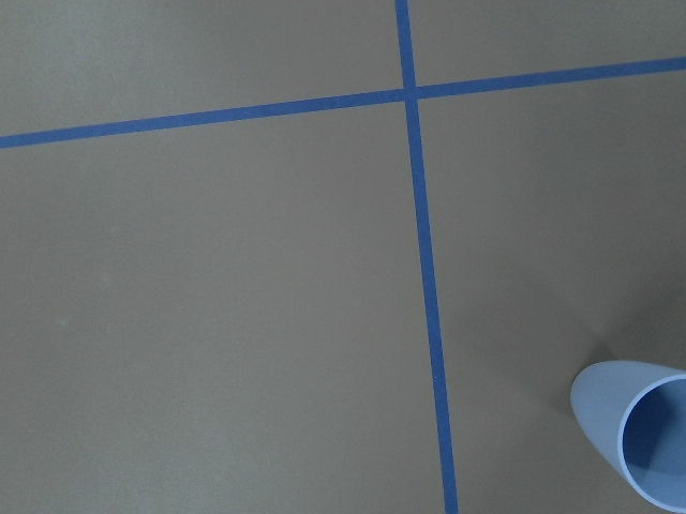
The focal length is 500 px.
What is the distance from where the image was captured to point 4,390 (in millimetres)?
413

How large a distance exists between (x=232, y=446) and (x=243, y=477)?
1.05 inches

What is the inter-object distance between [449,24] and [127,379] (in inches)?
15.22

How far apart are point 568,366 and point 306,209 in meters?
0.239

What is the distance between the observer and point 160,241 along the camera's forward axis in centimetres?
40.7

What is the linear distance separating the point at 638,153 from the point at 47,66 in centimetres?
48.3

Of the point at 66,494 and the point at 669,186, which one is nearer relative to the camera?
the point at 669,186

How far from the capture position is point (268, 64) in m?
0.403

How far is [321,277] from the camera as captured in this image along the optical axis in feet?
1.308

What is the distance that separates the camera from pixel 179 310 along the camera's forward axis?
405 mm

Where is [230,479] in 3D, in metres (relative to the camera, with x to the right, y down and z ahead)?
(-0.091, 0.177, 0.401)

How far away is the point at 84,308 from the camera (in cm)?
41.0

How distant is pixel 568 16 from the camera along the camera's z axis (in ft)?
1.277

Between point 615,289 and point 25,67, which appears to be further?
point 25,67

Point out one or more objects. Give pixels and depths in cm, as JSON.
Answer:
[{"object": "blue cup", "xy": [607, 418], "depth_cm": 30.6}]

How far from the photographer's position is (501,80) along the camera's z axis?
39.2 cm

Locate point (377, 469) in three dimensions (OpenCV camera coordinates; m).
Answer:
(0.027, 0.166, 0.394)
